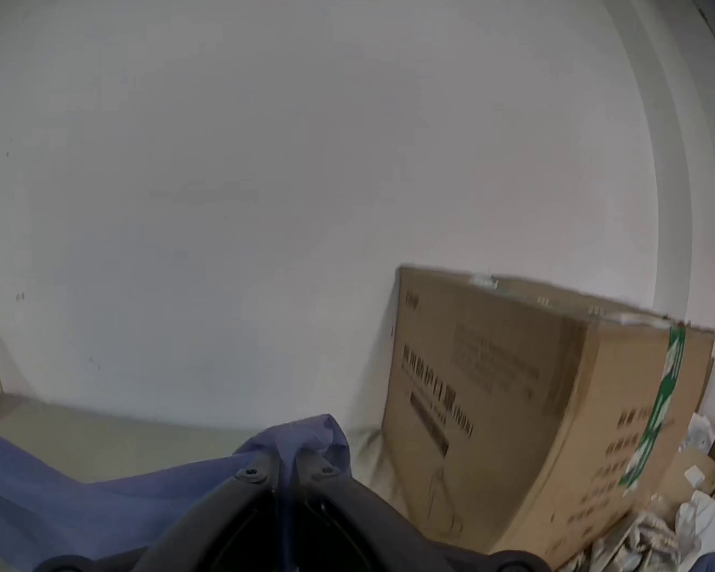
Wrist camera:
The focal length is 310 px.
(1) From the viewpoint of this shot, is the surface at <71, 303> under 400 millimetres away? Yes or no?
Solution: No.
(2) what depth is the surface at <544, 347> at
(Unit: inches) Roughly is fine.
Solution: 11 inches.
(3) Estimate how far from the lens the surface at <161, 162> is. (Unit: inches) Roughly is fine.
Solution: 26 inches.
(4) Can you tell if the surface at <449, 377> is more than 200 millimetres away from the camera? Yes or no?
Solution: Yes.
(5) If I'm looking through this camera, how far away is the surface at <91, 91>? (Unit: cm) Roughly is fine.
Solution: 58 centimetres.
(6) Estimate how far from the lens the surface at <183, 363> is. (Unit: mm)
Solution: 751 millimetres.
